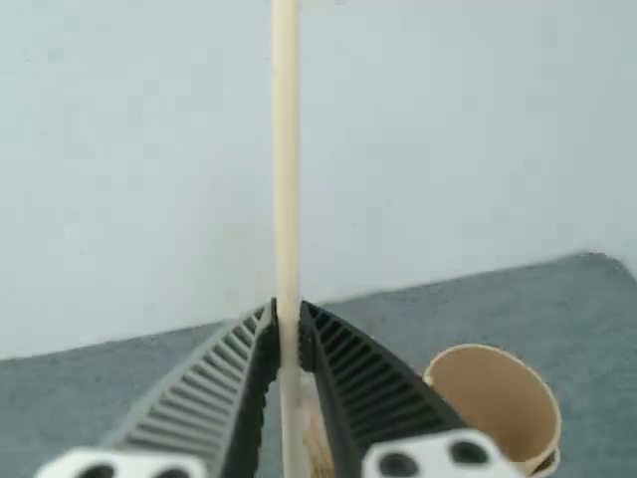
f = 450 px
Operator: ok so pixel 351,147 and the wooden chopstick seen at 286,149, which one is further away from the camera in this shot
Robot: pixel 351,147
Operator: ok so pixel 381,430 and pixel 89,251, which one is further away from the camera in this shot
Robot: pixel 89,251
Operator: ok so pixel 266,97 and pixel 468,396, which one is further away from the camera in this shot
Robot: pixel 266,97
